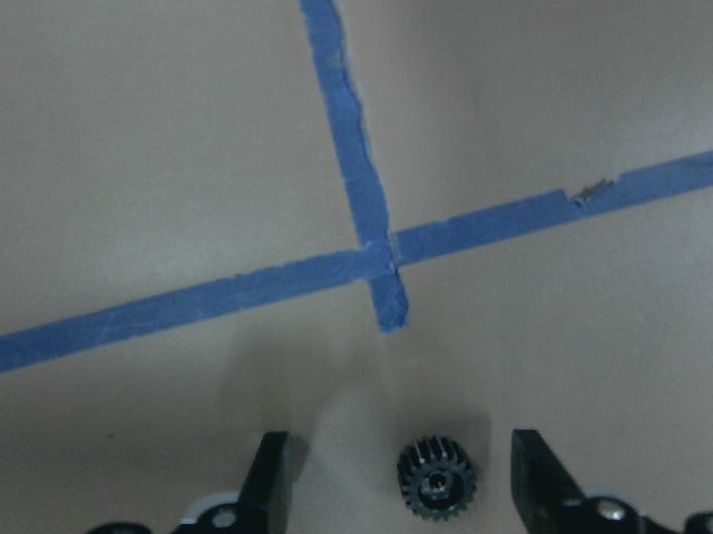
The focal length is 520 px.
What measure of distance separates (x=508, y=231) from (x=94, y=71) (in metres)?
0.117

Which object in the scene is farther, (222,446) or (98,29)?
(222,446)

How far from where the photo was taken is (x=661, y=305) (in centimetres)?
15.4

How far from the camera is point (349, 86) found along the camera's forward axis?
0.135 m

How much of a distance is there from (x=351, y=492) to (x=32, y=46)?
15.0cm

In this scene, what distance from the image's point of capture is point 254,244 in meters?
0.141

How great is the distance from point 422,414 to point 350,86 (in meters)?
0.096

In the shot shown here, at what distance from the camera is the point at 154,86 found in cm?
13.1

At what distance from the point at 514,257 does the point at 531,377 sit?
38 millimetres

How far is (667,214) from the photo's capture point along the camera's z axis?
14.9 centimetres

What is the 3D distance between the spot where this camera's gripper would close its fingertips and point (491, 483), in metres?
0.030

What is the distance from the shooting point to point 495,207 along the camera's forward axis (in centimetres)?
14.4

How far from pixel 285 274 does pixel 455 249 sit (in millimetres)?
48

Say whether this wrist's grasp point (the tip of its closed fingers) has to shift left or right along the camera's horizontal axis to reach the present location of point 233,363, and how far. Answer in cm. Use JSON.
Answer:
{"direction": "left", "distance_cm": 4.8}

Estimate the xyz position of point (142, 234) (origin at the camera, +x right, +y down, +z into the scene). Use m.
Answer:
(-0.059, -0.009, 0.138)

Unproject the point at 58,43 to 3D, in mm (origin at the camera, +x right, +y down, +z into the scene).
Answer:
(-75, -55, 128)

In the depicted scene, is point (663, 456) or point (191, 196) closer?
point (191, 196)

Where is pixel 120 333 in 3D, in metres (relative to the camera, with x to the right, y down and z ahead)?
(-0.066, 0.019, 0.142)

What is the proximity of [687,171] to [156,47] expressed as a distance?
149 mm

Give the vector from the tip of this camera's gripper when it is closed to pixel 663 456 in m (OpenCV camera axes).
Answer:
(0.085, 0.002, 0.003)

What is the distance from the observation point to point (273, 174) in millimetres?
138

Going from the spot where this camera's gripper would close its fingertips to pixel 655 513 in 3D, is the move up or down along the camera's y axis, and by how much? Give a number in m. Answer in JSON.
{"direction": "down", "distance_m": 0.023}

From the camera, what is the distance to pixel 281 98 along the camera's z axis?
134 mm

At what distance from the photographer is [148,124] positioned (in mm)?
133
